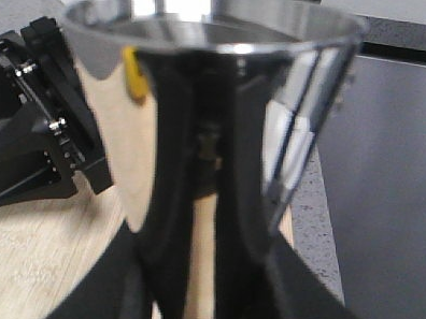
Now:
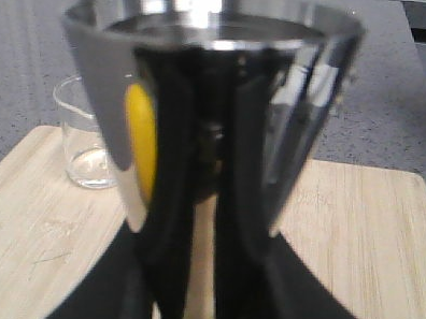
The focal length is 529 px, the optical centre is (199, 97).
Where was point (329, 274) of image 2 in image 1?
hidden
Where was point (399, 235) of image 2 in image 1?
hidden
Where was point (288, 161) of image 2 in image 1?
on the gripper
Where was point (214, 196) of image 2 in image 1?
moved
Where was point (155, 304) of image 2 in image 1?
on the gripper
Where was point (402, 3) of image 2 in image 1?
hidden
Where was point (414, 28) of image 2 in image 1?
hidden
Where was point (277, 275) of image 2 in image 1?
on the gripper
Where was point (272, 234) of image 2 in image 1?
on the gripper
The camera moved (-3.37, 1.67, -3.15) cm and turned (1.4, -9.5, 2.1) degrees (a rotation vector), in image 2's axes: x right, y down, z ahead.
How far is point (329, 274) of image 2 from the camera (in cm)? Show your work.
In image 1: hidden, so can't triangulate
Depth by eye ≈ 27.4 cm
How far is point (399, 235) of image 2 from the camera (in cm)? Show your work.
In image 1: hidden, so can't triangulate
Depth by eye ≈ 30.0 cm
